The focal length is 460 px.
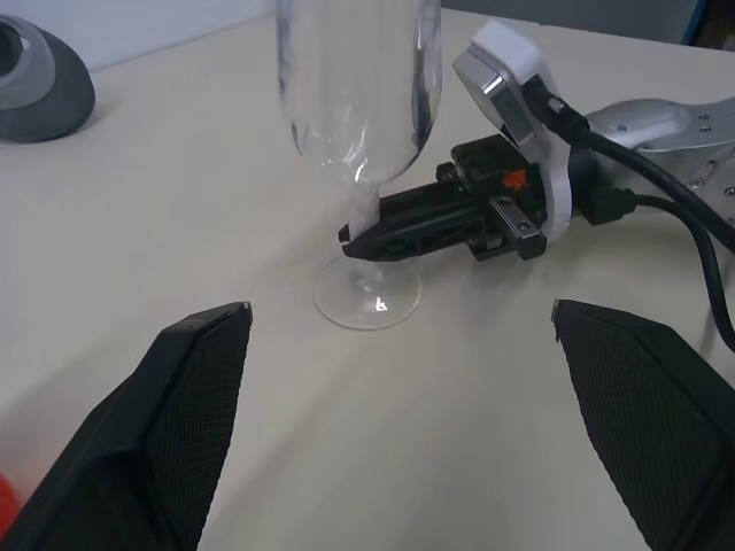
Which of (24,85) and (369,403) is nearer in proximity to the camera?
(369,403)

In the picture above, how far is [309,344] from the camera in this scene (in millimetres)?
263

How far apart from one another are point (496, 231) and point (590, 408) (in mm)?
171

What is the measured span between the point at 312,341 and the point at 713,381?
218 millimetres

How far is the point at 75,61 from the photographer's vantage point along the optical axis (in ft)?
1.442

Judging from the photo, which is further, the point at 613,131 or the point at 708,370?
the point at 613,131

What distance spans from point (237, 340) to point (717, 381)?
83 millimetres

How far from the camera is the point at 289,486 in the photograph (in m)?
0.206

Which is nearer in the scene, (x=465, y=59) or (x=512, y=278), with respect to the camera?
(x=465, y=59)

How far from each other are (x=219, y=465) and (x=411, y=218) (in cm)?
18.8

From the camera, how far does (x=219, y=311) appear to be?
0.300ft

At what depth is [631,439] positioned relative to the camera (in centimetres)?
7.4

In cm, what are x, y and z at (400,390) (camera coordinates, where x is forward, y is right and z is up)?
(24.3, 1.7, -6.0)

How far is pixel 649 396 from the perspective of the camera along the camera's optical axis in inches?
2.75

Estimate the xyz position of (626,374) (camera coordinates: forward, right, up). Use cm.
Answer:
(7.6, 4.4, -1.6)

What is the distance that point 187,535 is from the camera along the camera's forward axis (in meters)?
0.068

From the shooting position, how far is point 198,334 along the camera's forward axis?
0.076m
